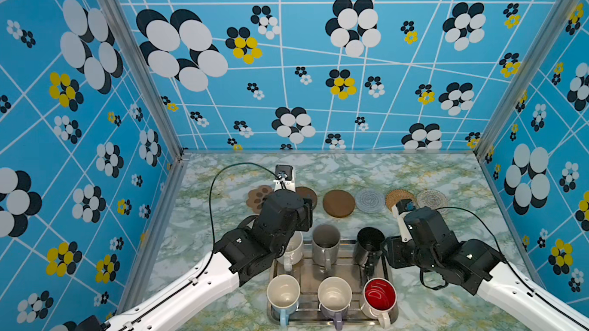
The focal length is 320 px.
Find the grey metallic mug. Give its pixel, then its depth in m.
(325, 238), 0.888 m
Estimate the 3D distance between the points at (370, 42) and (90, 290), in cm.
101.6
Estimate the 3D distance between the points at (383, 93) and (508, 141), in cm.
46.4
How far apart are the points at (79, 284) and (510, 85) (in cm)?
135.4
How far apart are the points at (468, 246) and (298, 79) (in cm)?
73.1
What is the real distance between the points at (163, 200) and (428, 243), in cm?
93.2
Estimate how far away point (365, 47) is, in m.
0.959
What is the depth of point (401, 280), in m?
0.906
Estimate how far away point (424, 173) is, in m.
1.160
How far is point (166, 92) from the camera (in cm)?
106.8
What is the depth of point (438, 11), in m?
0.876
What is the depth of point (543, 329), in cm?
45.8
